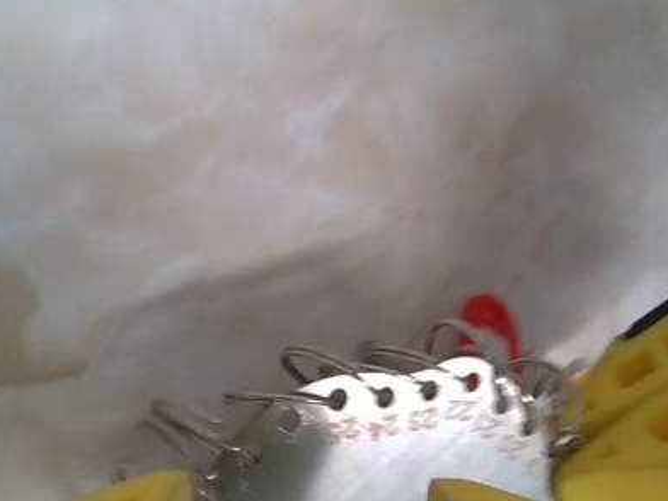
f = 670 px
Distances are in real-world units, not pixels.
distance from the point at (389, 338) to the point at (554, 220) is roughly 0.08 meters
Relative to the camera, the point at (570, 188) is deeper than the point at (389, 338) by 0.06 meters.
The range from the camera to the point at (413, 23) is 0.19 meters.
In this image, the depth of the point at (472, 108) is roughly 0.21 meters.
